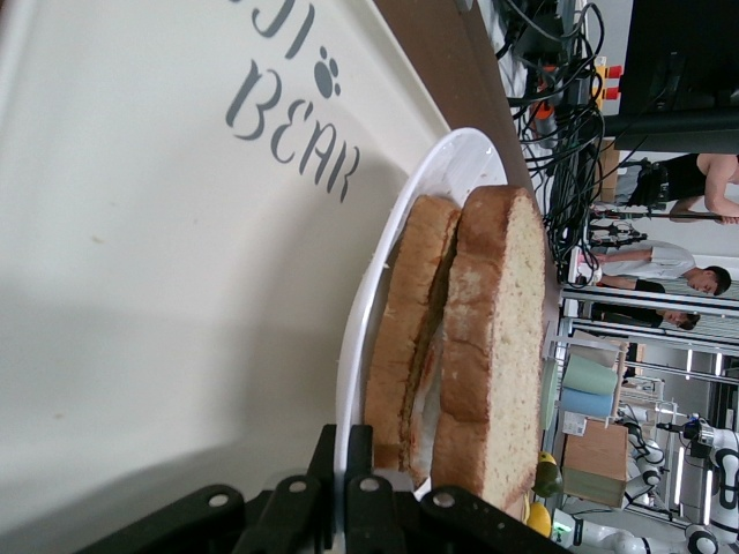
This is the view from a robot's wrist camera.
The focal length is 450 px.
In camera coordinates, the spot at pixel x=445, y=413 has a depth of 150mm.
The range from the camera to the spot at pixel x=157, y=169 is 118mm.
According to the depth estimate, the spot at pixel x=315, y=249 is 187mm from the camera.
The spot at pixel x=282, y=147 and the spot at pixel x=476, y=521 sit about 132mm from each other.
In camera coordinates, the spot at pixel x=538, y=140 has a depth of 632mm.
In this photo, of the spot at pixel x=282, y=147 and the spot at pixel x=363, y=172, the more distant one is the spot at pixel x=363, y=172.
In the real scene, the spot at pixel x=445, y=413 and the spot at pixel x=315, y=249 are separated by 84mm, point to point.
